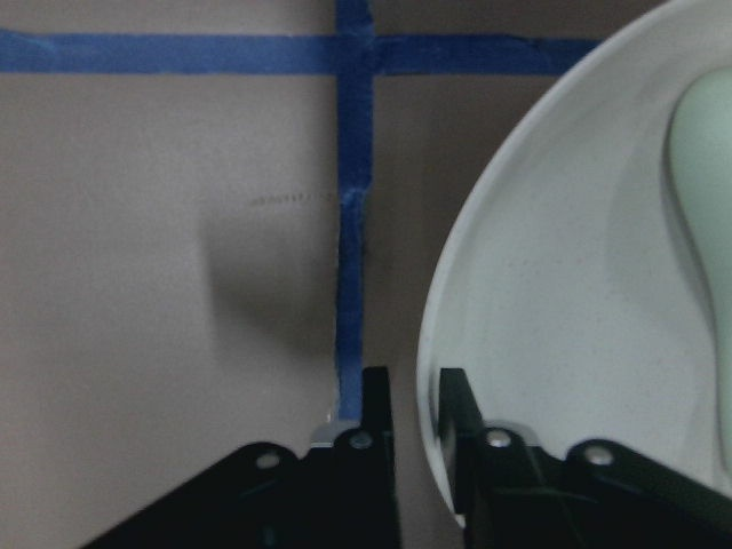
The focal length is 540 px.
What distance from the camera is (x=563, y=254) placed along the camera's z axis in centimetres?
16.5

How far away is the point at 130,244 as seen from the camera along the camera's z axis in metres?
0.155

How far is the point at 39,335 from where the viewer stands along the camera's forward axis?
16.1 centimetres

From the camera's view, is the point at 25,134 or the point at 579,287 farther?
the point at 579,287

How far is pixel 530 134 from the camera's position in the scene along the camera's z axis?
146 mm

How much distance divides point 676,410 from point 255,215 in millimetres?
159

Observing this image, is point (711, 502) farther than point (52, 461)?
No

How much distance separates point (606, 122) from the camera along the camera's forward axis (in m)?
0.151

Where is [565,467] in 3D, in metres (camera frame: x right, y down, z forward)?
(0.039, 0.040, 0.109)

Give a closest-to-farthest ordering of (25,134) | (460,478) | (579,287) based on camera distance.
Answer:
(460,478) → (25,134) → (579,287)

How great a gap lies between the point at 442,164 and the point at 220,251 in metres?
0.070

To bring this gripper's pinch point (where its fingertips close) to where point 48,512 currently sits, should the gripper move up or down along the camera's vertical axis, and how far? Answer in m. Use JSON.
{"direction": "down", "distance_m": 0.043}

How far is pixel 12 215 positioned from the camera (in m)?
0.149

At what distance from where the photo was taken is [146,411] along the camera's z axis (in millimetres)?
172

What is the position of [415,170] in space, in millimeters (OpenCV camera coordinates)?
(12, -30, 157)

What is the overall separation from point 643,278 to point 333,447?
0.117 meters

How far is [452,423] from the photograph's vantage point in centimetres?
12.7

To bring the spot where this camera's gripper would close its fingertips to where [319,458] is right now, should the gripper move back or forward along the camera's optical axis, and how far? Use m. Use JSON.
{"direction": "back", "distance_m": 0.052}

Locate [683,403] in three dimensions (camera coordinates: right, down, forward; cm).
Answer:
(10.9, 4.6, 18.8)

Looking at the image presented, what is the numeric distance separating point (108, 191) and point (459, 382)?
0.364 ft

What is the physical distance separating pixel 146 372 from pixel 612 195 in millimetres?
153

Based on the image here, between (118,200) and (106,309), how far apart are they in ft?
0.110

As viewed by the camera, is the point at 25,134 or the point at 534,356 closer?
the point at 25,134

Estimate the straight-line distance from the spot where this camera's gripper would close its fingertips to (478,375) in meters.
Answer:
0.027

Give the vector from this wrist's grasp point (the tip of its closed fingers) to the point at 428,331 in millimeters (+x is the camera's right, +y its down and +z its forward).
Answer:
(4, -21, 0)

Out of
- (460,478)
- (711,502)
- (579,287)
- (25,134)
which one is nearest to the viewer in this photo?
(711,502)

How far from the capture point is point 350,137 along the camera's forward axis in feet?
0.499
